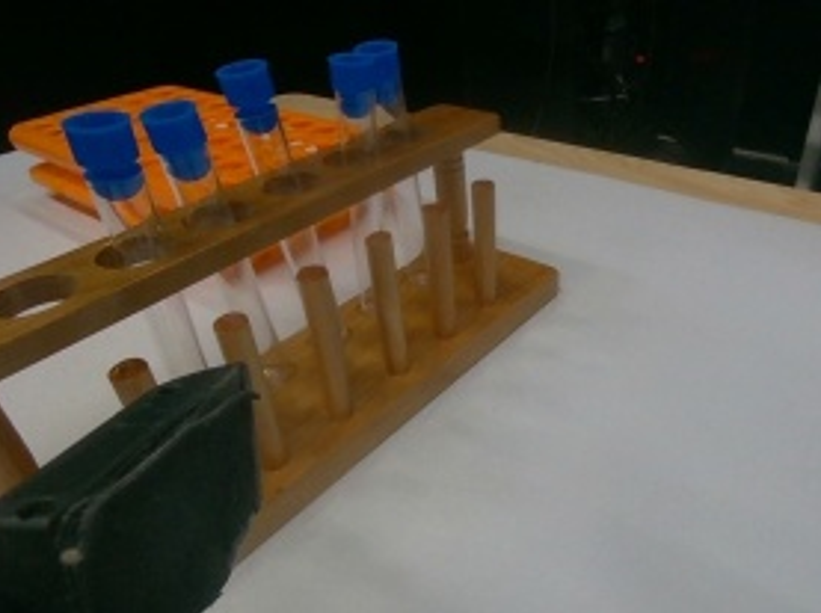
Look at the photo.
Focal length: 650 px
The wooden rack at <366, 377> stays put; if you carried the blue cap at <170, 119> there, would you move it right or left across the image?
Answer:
right
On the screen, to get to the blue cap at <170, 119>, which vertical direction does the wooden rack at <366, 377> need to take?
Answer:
up
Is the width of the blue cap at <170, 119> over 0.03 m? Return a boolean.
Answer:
False
